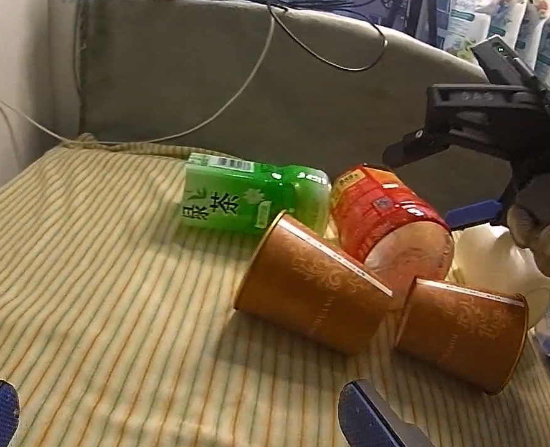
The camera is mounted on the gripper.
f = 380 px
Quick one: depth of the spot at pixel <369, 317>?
20.7 centimetres.

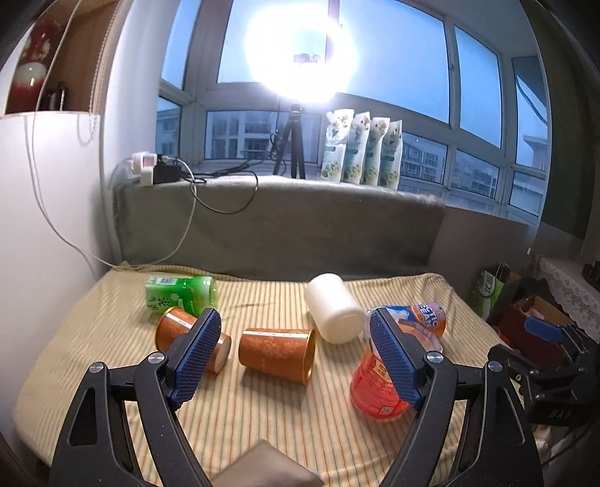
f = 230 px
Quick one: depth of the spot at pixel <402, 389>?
6.6 centimetres.

